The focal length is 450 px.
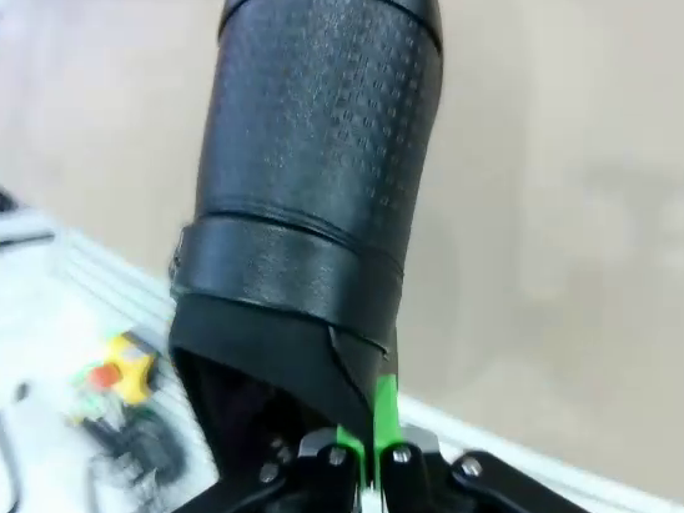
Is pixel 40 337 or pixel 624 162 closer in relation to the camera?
pixel 624 162

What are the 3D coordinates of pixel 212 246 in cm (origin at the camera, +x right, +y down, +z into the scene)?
(-3.2, -0.3, 10.8)

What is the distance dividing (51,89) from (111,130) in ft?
0.501

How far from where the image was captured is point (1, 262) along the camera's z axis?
784mm

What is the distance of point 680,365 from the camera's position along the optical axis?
0.233m

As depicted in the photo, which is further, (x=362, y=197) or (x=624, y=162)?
(x=624, y=162)

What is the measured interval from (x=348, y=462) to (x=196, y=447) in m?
0.645

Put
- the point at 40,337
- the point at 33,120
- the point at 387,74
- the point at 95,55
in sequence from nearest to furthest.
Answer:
1. the point at 387,74
2. the point at 95,55
3. the point at 33,120
4. the point at 40,337

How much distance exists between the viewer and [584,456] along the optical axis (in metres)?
0.271

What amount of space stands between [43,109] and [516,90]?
53.6cm

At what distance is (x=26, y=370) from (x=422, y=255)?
0.611 m

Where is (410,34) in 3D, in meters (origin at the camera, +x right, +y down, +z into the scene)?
(0.019, -0.063, 0.117)

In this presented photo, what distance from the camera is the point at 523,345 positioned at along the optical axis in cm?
28.0

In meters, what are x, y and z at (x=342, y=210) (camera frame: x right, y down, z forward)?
(0.000, -0.011, 0.110)

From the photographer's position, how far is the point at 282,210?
10.7 cm

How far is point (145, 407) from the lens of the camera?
66.8 cm

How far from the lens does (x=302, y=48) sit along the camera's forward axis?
111 mm

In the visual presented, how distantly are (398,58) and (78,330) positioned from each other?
714 millimetres

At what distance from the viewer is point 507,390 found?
0.947ft

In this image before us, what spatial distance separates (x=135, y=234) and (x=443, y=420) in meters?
0.374

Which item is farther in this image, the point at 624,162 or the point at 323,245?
the point at 624,162

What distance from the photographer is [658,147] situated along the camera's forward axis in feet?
0.729

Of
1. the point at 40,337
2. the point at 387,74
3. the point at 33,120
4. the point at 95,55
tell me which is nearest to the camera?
the point at 387,74
